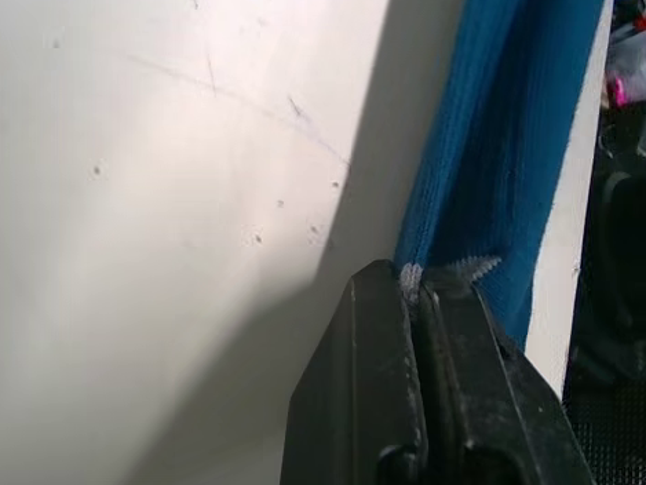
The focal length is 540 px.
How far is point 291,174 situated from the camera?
92 mm

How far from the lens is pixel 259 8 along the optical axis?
0.304 ft

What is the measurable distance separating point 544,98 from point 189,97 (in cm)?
7.0

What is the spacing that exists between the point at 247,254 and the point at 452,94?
5.3 centimetres

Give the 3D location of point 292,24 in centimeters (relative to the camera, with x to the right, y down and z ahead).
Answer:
(-0.5, -3.9, 9.6)

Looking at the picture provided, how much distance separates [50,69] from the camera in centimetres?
7.3

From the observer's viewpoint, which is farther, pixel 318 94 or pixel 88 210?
pixel 318 94

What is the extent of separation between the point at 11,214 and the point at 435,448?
0.06 m

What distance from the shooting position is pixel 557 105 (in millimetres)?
107

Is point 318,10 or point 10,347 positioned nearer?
point 10,347

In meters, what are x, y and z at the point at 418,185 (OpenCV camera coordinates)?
(0.018, -0.011, 0.104)

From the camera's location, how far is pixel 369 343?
6.8 centimetres

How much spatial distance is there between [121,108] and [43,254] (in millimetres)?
23

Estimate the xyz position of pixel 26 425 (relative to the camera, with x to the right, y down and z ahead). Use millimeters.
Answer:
(-35, 22, 66)

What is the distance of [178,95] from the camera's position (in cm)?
8.2

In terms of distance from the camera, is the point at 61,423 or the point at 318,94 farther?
the point at 318,94

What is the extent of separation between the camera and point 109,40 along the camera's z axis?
3.05 inches

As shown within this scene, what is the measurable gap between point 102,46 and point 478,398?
68mm

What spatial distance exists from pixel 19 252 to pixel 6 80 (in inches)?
0.86

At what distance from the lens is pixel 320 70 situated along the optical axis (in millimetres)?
99

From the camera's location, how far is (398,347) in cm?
6.7
